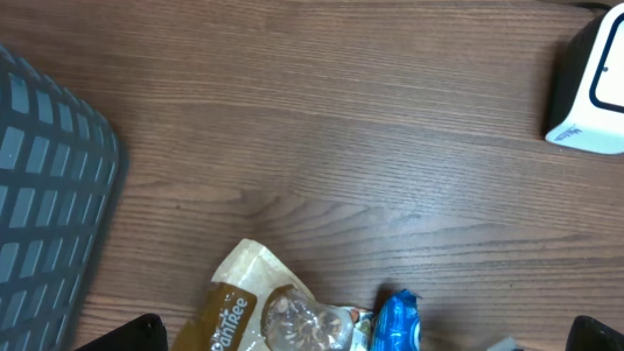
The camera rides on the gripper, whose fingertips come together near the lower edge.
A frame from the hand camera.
Tell me the sideways distance I'd have to cover to line up with the blue Oreo pack at (394, 348). In mm, please. right 31
which way in the cam pic up or down so the jaws face the blue Oreo pack at (394, 348) down
Which direction, left or right, aligns the end effector with the grey plastic basket at (57, 166)? left
how far till the fingertips are even with the blue Oreo pack at (394, 348)
In mm, please. 185
How far does the camera sit from the grey plastic basket at (57, 166) (mm)? 277
